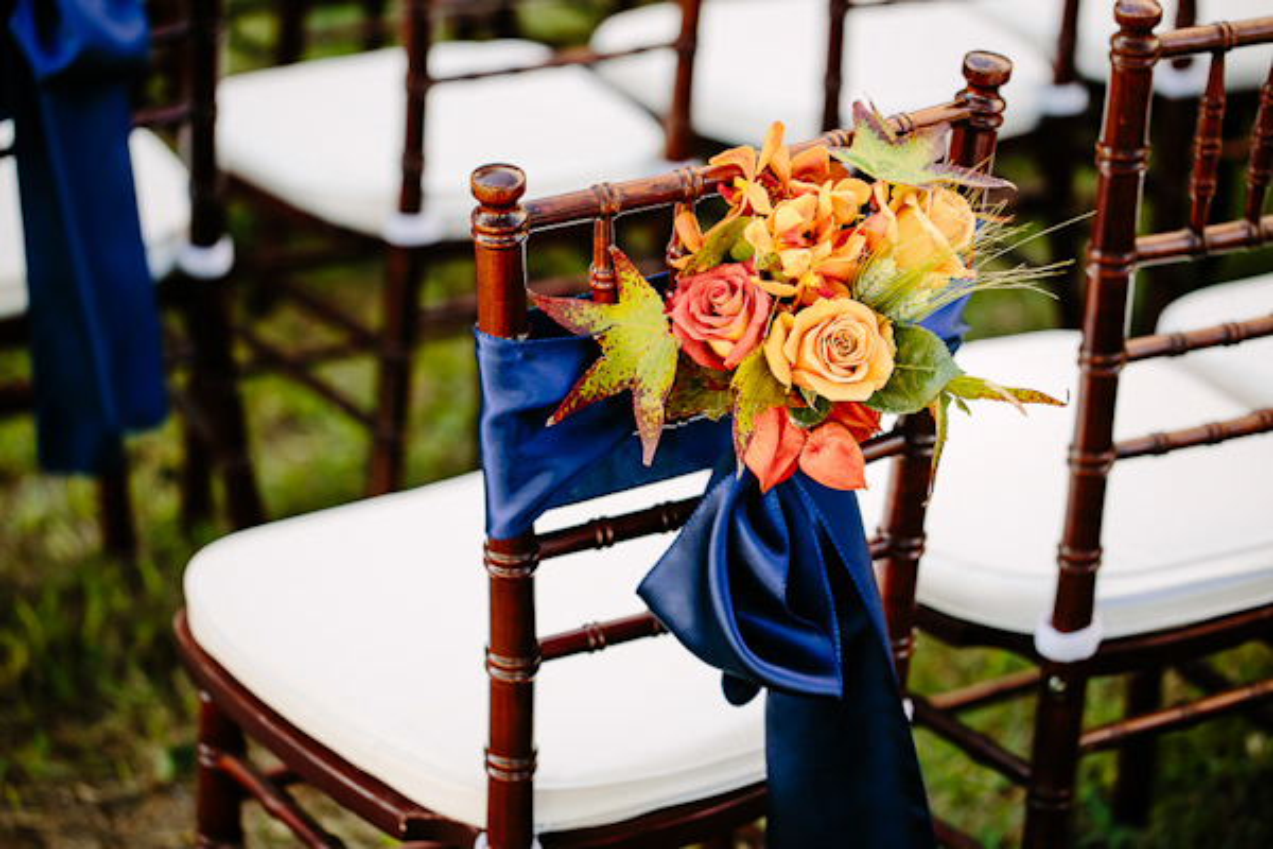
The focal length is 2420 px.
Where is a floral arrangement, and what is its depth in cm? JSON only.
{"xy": [807, 304], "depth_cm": 152.7}
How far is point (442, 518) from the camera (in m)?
1.98
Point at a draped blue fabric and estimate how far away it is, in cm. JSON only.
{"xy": [569, 442], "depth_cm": 157.9}
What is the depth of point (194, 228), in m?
2.47
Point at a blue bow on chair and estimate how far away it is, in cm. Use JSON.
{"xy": [733, 586], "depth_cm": 162.6}
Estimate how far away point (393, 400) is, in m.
2.66
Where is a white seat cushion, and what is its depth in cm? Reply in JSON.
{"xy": [423, 656], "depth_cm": 183.9}
